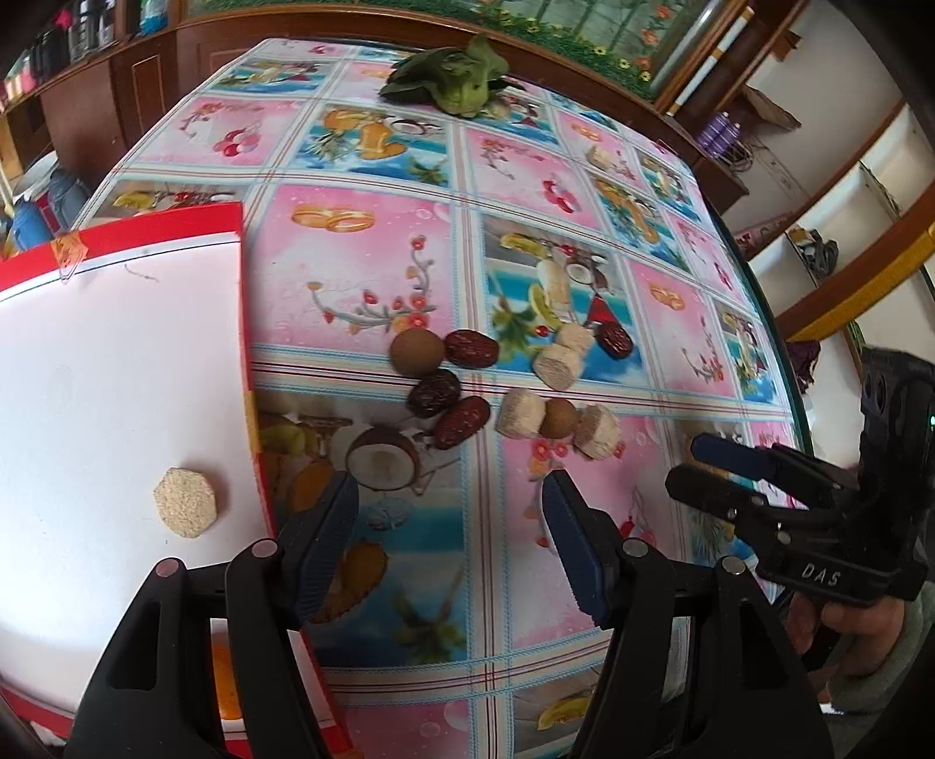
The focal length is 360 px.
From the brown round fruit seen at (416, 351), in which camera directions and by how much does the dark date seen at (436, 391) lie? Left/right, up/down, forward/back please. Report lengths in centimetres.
Right by 0.9 centimetres / down by 1.8 centimetres / back by 0.2 centimetres.
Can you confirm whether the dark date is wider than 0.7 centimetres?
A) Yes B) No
A)
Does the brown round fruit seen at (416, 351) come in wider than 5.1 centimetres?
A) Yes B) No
B)
